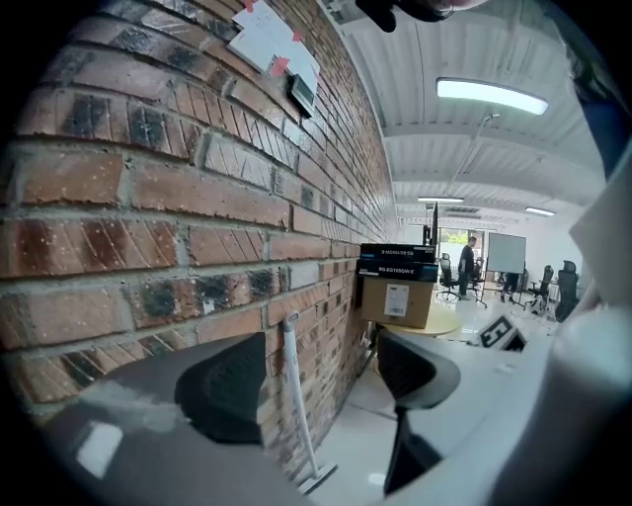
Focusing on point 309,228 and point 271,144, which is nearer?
point 271,144

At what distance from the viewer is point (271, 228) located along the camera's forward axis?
24.4cm

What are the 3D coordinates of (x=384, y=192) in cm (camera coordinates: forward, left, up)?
(156.8, -73.9, 76.0)

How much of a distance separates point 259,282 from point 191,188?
0.534 ft

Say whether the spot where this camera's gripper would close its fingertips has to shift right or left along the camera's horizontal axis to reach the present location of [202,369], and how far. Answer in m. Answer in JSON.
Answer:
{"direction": "left", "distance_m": 0.053}

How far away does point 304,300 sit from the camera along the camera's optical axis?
348 mm

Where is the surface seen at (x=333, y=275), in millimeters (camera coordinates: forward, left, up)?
(482, -41, -57)

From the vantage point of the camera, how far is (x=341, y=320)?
581 millimetres

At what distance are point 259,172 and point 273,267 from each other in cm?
15.9

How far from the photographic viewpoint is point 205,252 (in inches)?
6.08

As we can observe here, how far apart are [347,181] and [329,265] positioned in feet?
1.09

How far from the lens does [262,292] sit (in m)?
0.24

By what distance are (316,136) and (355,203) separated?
1.138 feet

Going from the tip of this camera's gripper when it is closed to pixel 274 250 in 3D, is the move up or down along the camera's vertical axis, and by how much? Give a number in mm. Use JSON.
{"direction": "up", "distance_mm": 66}

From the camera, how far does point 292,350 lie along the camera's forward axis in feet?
0.90

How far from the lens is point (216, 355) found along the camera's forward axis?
0.164 ft

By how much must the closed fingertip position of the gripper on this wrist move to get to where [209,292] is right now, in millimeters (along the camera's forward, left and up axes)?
(51, 147, 10)

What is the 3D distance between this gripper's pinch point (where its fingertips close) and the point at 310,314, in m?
0.28

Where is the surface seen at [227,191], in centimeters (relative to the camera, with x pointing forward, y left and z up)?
(16.9, 12.3, 8.8)

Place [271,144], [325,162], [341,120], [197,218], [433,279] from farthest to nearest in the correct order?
[433,279], [341,120], [325,162], [271,144], [197,218]

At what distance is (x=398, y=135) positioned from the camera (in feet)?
5.17

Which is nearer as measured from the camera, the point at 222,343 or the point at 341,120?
the point at 222,343

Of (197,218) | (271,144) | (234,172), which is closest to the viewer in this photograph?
(197,218)

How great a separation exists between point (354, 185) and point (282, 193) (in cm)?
45.3

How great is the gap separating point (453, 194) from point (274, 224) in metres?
4.84

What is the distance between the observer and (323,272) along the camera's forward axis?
0.42 meters
